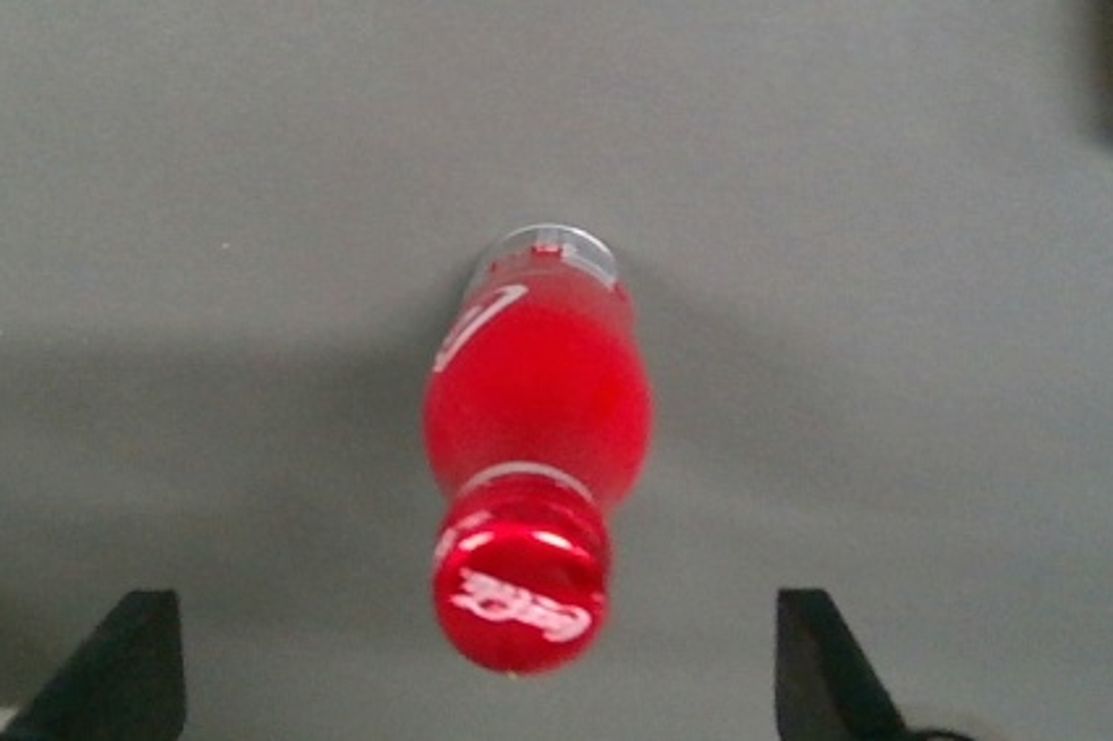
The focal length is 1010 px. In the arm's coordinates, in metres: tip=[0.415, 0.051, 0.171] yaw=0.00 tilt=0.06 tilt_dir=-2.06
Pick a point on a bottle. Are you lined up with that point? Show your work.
Bottle: at (538, 399)
Where the gripper would land: (468, 609)
Error right in the picture ≈ 0.010 m
Error up in the picture ≈ 0.019 m
Picture right, in the arm's axes = (cos(yaw), sin(yaw)) = (cos(0.00), sin(0.00)) = (1.000, 0.000)
Picture up, in the arm's axes = (-sin(yaw), cos(yaw)) = (0.000, 1.000)
Move = error right · picture right + error up · picture up = 0.010 · (1.000, 0.000) + 0.019 · (0.000, 1.000) = (0.010, 0.019) m
New position = tip + move = (0.415, 0.051) + (0.010, 0.019) = (0.425, 0.070) m
Length of the move = √(0.010² + 0.019²) = 0.021 m
Lined up (within 0.02 m)? 0.021 ≥ 0.02, so no
